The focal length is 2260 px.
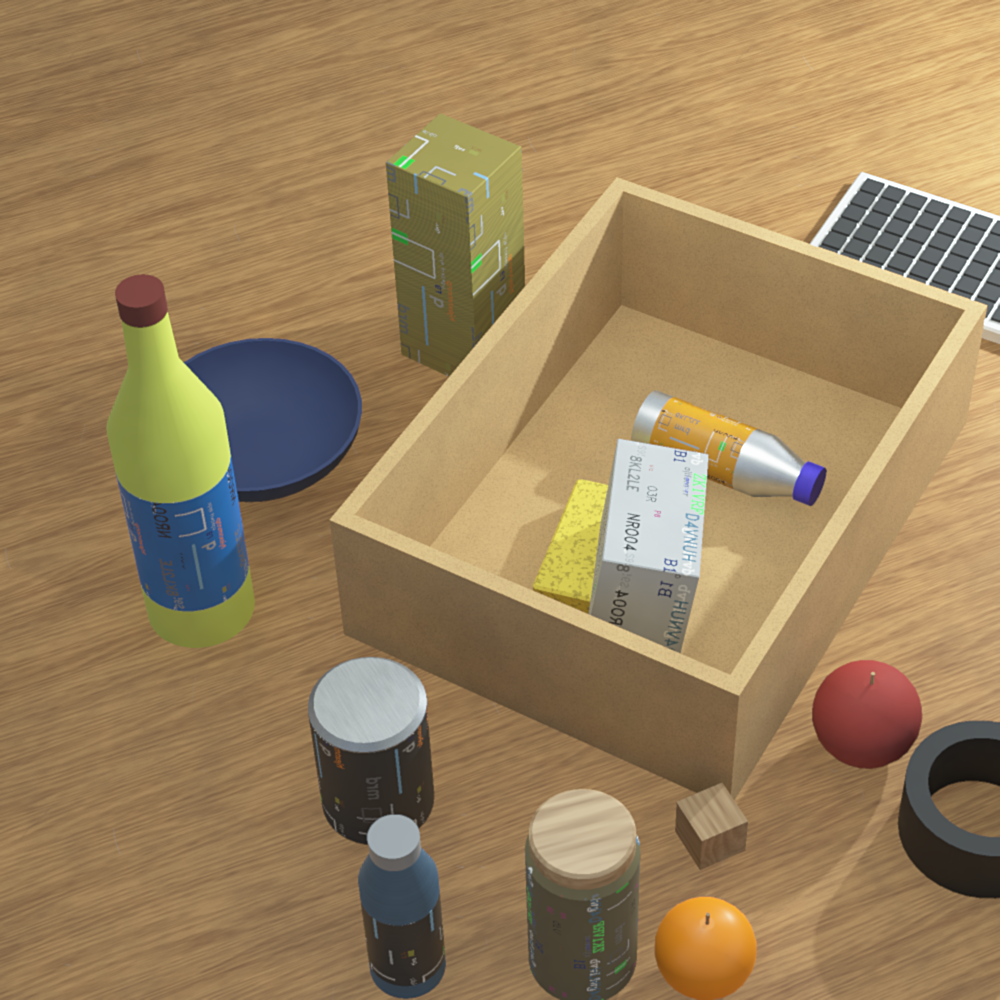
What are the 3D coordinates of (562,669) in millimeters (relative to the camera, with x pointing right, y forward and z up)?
(41, 1465, -110)

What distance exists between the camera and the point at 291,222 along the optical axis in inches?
73.93

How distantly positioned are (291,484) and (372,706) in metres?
0.27

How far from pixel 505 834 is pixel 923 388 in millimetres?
423

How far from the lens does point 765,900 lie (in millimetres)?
1423

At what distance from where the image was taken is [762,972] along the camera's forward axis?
1389mm

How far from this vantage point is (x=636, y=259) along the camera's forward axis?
5.743 feet

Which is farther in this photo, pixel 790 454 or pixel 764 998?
pixel 790 454

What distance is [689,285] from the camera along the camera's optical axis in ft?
5.71

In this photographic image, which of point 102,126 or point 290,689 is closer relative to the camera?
point 290,689

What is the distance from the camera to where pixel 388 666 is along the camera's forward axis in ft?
4.65

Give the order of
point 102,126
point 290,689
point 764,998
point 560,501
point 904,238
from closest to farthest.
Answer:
1. point 764,998
2. point 290,689
3. point 560,501
4. point 904,238
5. point 102,126

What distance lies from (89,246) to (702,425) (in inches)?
22.00

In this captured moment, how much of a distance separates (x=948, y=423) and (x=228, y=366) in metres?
0.54

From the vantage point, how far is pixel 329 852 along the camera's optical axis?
1.46m

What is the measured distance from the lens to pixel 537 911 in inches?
51.89

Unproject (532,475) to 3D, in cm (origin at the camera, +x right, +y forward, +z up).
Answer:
(2.4, 167.2, 1.8)
